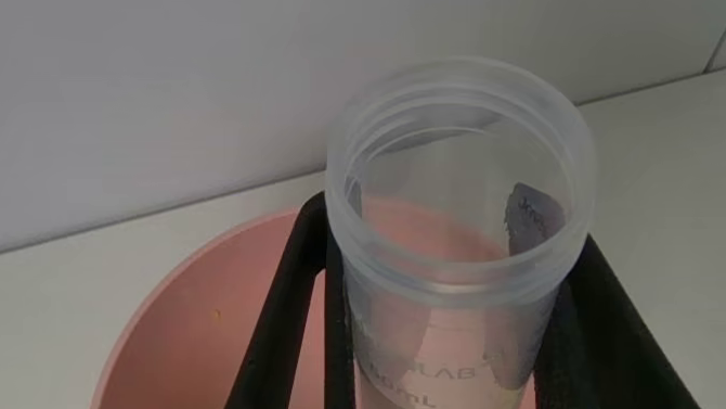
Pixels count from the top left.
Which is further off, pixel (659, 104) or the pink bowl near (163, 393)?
pixel (659, 104)
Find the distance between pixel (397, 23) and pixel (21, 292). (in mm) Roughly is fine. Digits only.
201
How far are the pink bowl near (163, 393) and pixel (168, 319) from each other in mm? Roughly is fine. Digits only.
25
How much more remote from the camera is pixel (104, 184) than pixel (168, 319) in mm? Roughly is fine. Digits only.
72
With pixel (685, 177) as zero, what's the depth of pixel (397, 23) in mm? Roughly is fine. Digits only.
-58
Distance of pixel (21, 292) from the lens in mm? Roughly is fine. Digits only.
310
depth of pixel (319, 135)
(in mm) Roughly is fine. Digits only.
311
